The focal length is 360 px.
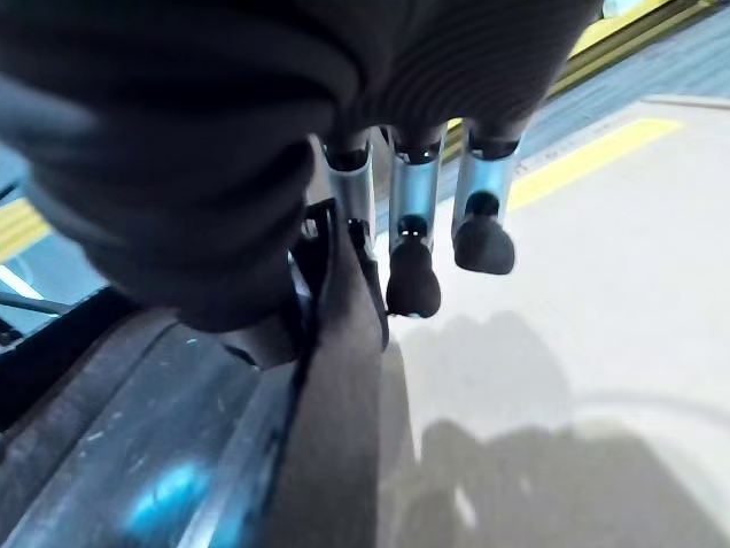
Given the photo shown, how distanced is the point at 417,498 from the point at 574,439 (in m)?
0.056

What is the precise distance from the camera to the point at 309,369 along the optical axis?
0.206 feet

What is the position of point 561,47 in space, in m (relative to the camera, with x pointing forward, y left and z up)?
(0.070, -0.036, 0.041)

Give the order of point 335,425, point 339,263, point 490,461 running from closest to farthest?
point 335,425, point 339,263, point 490,461

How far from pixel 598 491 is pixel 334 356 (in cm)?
9.3

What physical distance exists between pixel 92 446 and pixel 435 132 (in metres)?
0.149

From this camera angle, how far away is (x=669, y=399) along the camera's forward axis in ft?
0.385

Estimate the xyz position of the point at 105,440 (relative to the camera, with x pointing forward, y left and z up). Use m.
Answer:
(0.114, 0.086, -0.055)

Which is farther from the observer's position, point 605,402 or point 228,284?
point 605,402

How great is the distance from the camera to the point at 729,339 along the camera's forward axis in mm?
126

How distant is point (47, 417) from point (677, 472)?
0.198m

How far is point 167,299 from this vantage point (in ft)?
0.207

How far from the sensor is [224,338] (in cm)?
7.8

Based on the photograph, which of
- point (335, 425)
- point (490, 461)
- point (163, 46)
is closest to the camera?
point (163, 46)

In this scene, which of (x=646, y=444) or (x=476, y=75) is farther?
(x=646, y=444)

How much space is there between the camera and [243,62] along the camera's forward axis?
45 mm

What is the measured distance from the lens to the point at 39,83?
41 millimetres

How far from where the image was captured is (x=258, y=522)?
0.149ft

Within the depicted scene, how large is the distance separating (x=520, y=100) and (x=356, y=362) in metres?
0.065

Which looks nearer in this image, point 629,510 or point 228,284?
point 228,284

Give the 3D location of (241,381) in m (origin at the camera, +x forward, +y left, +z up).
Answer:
(0.134, 0.047, -0.041)

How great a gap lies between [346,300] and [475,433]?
8.8 cm

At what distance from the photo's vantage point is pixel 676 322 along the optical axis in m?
0.138
